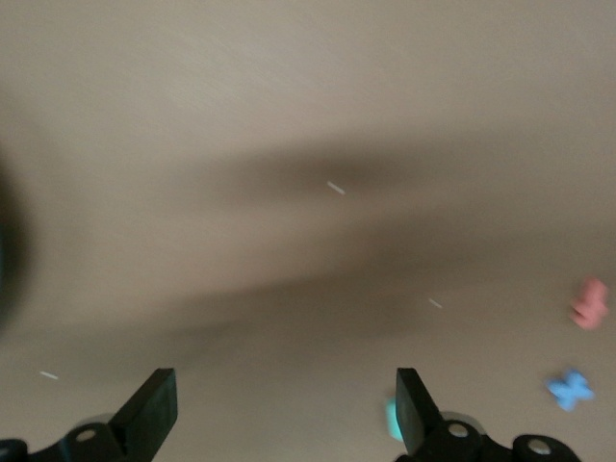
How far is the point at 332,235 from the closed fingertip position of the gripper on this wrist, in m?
0.093

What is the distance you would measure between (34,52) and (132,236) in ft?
0.350

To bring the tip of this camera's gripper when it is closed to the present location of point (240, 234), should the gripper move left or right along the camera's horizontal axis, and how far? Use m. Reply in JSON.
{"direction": "left", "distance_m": 0.033}

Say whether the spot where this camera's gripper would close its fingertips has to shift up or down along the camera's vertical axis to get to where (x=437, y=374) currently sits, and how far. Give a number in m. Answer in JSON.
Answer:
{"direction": "down", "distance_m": 0.037}

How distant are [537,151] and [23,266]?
0.317m

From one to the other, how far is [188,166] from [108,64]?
0.065 meters

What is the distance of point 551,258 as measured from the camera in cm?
23.9

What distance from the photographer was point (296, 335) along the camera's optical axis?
0.820 ft

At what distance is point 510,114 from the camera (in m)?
0.211

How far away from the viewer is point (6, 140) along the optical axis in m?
0.204

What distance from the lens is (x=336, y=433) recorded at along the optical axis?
0.278m

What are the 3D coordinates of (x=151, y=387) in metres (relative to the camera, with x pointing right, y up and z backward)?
(-0.057, -0.054, -0.132)

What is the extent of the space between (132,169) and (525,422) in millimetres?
328

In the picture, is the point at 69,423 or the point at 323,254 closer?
the point at 323,254

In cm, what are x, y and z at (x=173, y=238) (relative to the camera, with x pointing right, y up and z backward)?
(-8.3, -0.2, -22.6)

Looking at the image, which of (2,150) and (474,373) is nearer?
(2,150)

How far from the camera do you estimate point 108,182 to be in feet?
0.701

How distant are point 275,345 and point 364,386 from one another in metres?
0.072

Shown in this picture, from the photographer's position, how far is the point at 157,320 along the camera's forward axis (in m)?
0.243

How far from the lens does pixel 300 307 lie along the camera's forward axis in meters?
0.244

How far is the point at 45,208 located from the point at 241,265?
0.387 feet

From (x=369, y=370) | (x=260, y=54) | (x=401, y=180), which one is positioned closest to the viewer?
(x=260, y=54)

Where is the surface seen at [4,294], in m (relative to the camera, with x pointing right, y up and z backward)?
(-0.192, -0.037, -0.232)

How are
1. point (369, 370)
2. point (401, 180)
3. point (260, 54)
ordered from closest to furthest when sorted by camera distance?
point (260, 54)
point (401, 180)
point (369, 370)

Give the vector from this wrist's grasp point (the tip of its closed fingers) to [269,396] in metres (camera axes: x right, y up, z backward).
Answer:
(-0.019, -0.052, -0.100)

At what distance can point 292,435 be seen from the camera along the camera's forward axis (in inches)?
10.89
